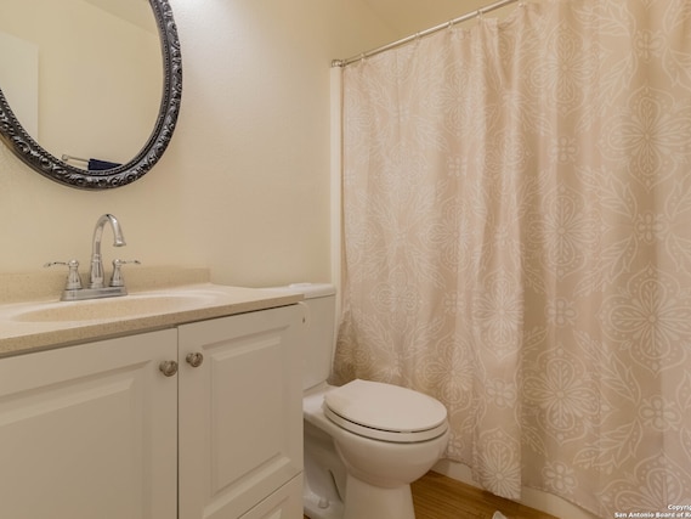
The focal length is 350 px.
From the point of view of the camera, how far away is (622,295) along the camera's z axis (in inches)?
49.0

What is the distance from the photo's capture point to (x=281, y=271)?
5.18 feet

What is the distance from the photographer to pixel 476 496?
4.85ft

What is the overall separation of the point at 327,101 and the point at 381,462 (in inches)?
65.8

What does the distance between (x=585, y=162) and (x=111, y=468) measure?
5.32ft

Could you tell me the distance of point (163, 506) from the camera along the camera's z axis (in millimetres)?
651

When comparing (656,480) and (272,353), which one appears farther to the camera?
(656,480)

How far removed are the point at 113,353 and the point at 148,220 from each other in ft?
2.14

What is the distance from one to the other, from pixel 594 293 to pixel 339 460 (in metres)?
1.10

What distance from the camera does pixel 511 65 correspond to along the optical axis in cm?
143

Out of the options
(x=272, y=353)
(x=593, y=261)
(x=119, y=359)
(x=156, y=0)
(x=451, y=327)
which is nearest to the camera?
(x=119, y=359)

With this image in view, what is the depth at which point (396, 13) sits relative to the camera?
2192 millimetres

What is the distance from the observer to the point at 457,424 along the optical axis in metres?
1.53

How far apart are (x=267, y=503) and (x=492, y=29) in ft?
5.96

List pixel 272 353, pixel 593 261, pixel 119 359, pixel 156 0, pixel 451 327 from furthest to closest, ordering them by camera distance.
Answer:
pixel 451 327, pixel 593 261, pixel 156 0, pixel 272 353, pixel 119 359

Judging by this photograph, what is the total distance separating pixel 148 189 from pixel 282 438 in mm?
867

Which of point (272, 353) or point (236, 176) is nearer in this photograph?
point (272, 353)

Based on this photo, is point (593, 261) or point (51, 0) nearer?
point (51, 0)

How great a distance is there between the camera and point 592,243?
1294mm

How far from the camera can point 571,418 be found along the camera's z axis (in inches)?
52.6

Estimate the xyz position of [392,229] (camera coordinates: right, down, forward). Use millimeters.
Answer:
(223, -146, 1701)

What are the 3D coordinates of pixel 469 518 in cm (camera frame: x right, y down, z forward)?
(47, 98, 135)

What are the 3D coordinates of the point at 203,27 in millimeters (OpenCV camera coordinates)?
(-522, -848, 1264)
